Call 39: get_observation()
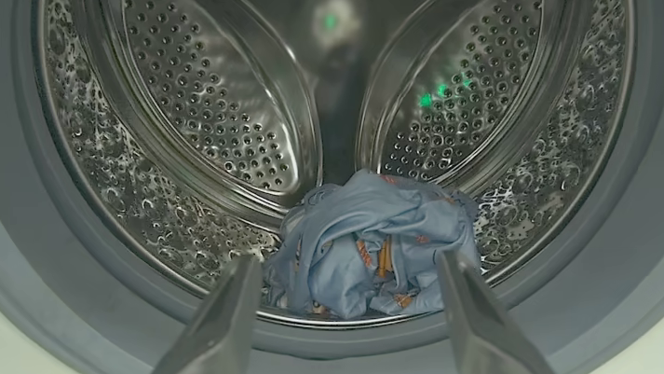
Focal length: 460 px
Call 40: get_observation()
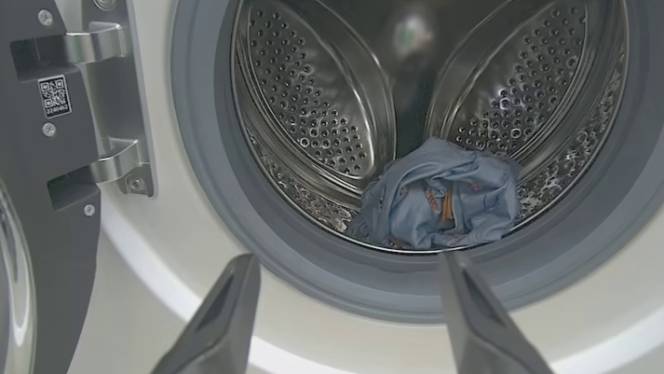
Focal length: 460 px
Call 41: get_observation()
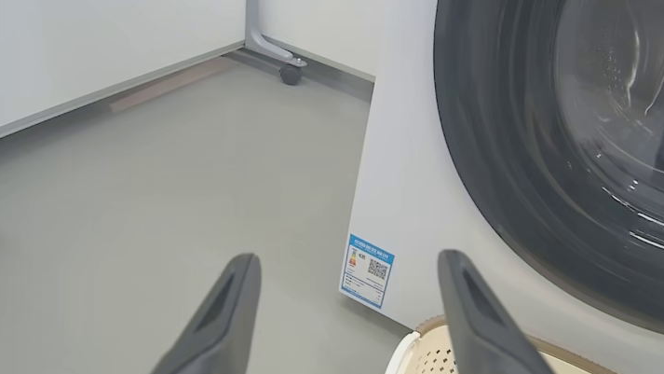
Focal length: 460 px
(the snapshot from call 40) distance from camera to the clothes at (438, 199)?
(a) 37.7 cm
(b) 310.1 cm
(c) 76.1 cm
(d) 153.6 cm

a

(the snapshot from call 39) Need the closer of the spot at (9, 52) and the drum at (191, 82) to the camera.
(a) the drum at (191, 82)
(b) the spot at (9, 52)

b

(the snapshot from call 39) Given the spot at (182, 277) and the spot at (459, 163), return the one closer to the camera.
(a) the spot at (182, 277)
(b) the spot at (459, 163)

a

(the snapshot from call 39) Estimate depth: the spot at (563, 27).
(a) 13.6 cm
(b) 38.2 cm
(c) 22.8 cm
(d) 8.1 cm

b

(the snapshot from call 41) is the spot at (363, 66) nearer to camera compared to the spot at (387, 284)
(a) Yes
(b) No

b

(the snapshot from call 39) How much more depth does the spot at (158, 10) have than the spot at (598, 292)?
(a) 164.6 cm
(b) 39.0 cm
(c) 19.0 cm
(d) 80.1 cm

c

